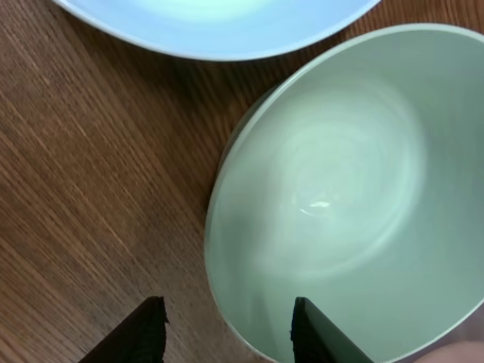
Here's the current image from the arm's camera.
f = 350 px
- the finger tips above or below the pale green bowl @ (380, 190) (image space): Below.
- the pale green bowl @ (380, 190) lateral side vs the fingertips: Right.
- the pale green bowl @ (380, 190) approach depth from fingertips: 68 mm.
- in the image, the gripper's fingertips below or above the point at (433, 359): Above.
